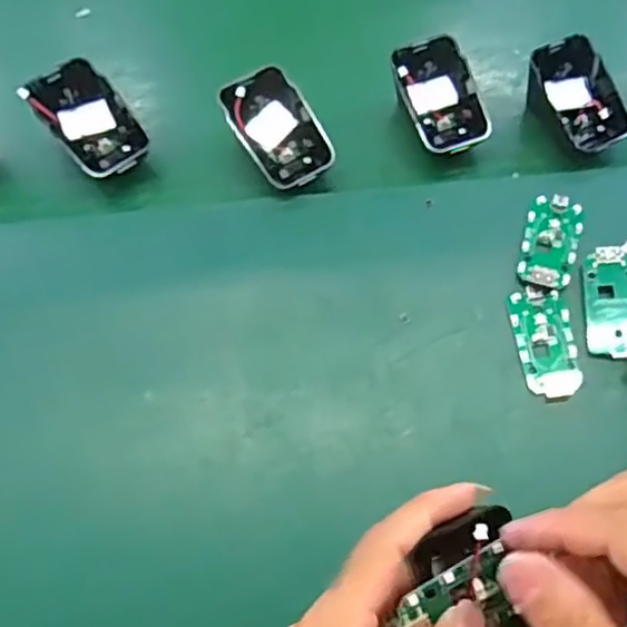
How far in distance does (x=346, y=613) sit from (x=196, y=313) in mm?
210

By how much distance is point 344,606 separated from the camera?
9.84 inches

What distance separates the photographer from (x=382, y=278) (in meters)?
0.413

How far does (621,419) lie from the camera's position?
36.7 cm

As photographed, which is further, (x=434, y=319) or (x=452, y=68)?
(x=452, y=68)

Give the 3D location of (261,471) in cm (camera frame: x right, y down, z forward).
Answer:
(-2.4, 8.0, 37.1)

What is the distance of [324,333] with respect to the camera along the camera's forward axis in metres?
0.401

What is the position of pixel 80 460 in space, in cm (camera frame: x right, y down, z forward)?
(-11.3, 7.5, 38.6)

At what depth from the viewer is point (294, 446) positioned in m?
0.375

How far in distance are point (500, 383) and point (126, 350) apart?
0.200m

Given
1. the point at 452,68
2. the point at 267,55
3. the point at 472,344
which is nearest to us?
the point at 472,344

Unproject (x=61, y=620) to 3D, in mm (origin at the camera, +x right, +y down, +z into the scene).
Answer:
(-112, 142, 349)

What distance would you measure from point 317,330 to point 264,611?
0.144m

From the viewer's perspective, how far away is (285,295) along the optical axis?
411 mm

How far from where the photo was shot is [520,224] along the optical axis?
1.387ft

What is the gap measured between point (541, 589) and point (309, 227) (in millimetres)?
251

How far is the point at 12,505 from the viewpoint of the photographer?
0.379 m

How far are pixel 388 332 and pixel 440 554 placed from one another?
0.467ft

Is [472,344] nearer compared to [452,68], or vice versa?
[472,344]

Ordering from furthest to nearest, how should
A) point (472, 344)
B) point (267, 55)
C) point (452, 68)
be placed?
1. point (267, 55)
2. point (452, 68)
3. point (472, 344)

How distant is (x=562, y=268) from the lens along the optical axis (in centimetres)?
40.4

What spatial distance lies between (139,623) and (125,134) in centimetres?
27.4
